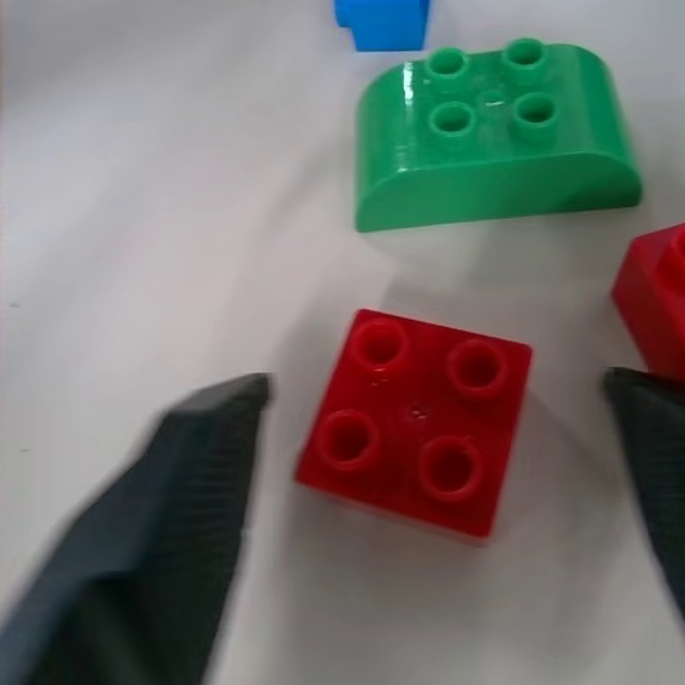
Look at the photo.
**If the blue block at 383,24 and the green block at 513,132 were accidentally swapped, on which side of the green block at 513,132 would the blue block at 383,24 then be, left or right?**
Right.

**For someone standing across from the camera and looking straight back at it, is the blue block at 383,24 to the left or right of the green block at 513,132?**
Right.

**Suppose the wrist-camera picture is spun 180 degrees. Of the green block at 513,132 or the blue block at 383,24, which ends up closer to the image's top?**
The green block.

